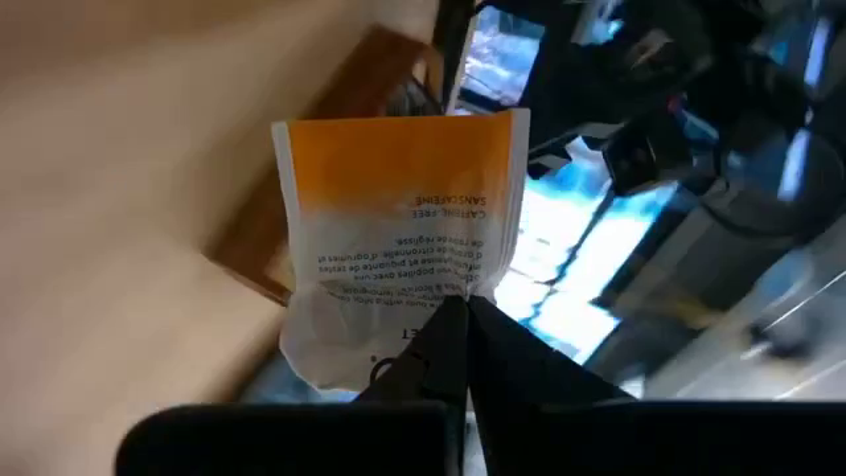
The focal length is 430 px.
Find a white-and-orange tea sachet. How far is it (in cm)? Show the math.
Pixel: (397, 212)
Edge pixels: (289, 255), (514, 248)
Apparent size = √((514 − 289)² + (255 − 248)²) = 225 px
Physical size ≈ 6.4 cm
Distance from the camera = focal length × physical size ÷ apparent size = 430 × 6.4 ÷ 225 = 12.2 cm
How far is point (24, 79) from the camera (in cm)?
15.1
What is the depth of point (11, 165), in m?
0.159
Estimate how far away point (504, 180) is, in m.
0.116
